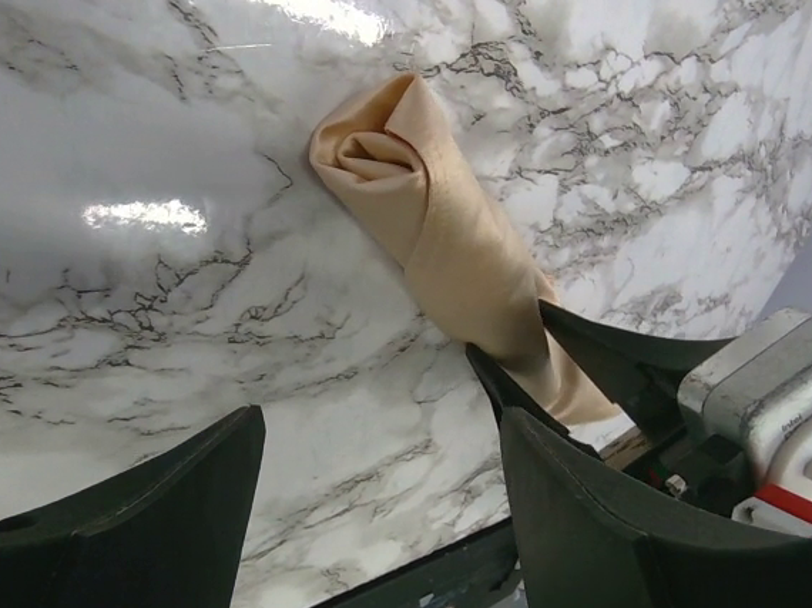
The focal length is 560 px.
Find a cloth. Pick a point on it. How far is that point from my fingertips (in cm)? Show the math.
Where the fingertips would meet: pixel (380, 419), depth: about 14.9 cm
Cloth: pixel (386, 155), depth: about 18.2 cm
Forward = object depth - fingertip depth = 18.2 - 14.9 = 3.3 cm
Right of the fingertips: about 0.1 cm
Down from the fingertips: about -8.2 cm
Total distance = sqrt(forward^2 + right^2 + down^2) = sqrt(3.3^2 + 0.1^2 + (-8.2)^2) = 8.8 cm
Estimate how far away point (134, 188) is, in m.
0.150
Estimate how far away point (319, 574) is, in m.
0.322
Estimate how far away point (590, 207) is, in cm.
30.4
